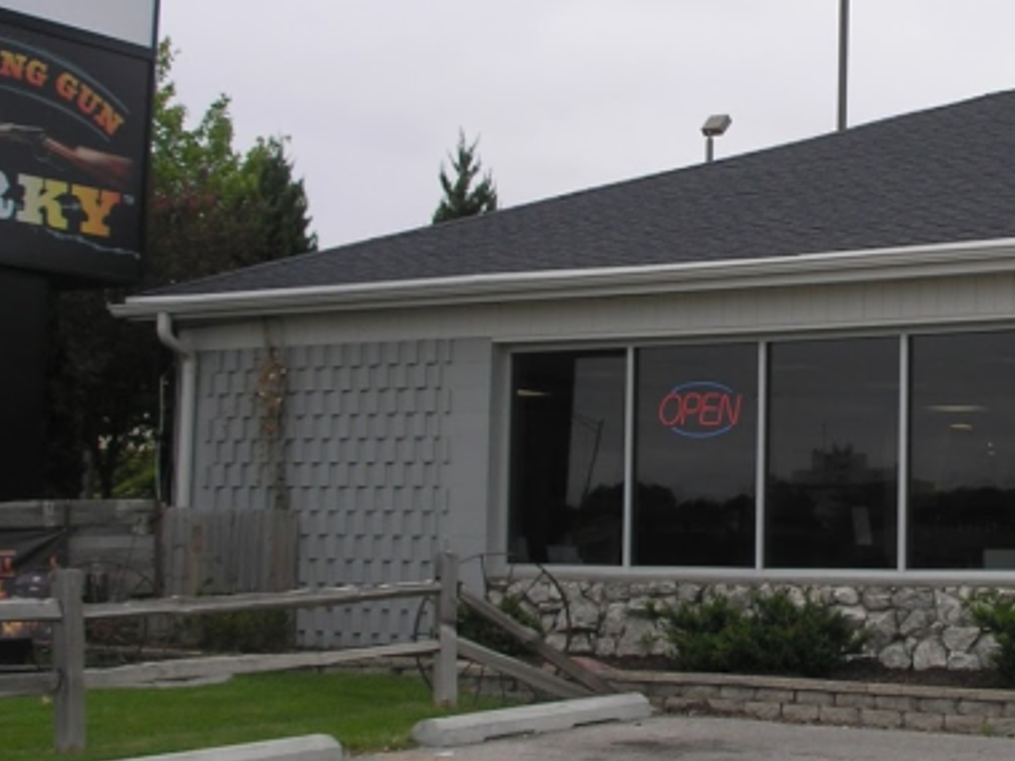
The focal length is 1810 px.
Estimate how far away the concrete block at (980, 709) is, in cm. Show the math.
Edge pixels: (958, 706), (1000, 709)
Physical size ≈ 27.7 cm
Size in pixels = √((1000 − 958)² + (709 − 706)²) = 42 px
Depth = focal length × physical size / size in pixels = 1810 × 27.7 / 42 = 1193.7 cm
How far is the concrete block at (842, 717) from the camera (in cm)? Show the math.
Edge pixels: (820, 715), (859, 717)
Physical size ≈ 26.8 cm
Size in pixels = √((859 − 820)² + (717 − 715)²) = 39 px
Depth = focal length × physical size / size in pixels = 1810 × 26.8 / 39 = 1243.8 cm
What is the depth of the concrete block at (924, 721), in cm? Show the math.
Edge pixels: (904, 720), (942, 723)
Physical size ≈ 25.2 cm
Size in pixels = √((942 − 904)² + (723 − 720)²) = 38 px
Depth = focal length × physical size / size in pixels = 1810 × 25.2 / 38 = 1200.3 cm
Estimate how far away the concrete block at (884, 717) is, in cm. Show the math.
Edge pixels: (862, 718), (901, 719)
Physical size ≈ 26.6 cm
Size in pixels = √((901 − 862)² + (719 − 718)²) = 39 px
Depth = focal length × physical size / size in pixels = 1810 × 26.6 / 39 = 1234.5 cm
